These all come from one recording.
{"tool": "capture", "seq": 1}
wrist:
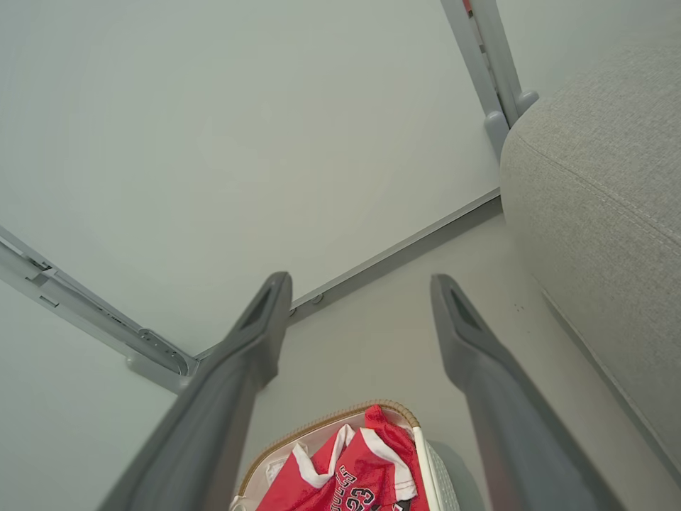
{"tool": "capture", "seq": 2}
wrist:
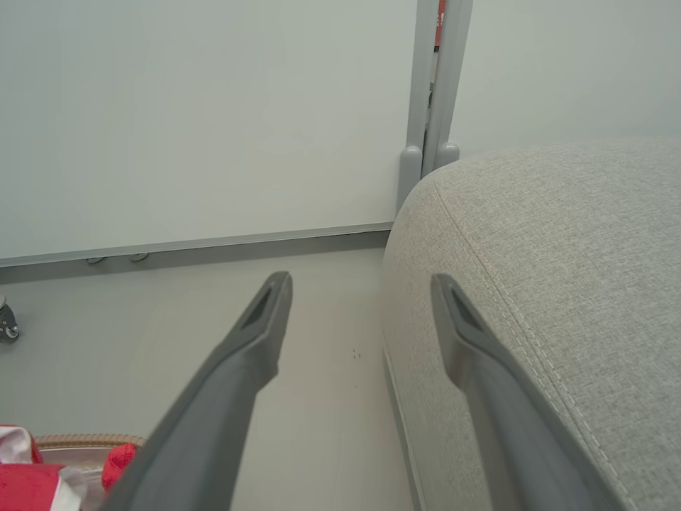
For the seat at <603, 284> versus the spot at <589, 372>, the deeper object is the seat at <603, 284>.
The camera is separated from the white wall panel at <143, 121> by 53.0 centimeters.
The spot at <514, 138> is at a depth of 61.8 centimeters.
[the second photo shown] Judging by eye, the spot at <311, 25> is 47.9 centimeters from the camera.
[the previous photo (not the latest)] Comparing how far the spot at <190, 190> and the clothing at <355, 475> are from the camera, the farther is the spot at <190, 190>.
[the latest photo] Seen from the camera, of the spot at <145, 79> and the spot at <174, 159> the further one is the spot at <174, 159>.
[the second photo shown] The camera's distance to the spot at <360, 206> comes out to 67.3 centimeters.
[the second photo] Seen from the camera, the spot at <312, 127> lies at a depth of 56.8 centimeters.
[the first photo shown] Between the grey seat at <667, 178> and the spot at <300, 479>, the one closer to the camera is the grey seat at <667, 178>.
